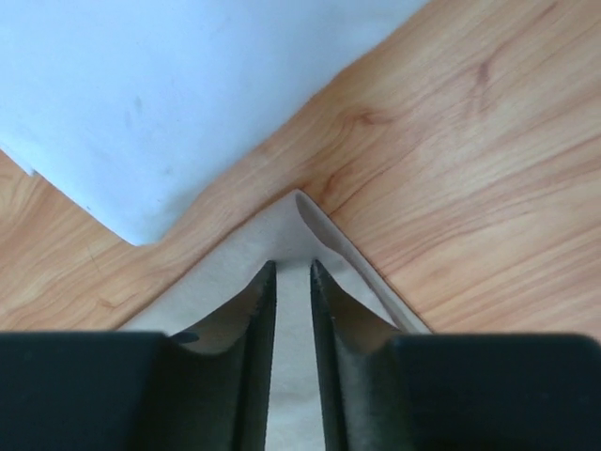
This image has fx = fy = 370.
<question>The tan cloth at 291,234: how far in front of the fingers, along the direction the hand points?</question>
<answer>~1.6 cm.</answer>
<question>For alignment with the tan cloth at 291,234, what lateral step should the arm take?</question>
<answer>Left 0.1 cm.</answer>
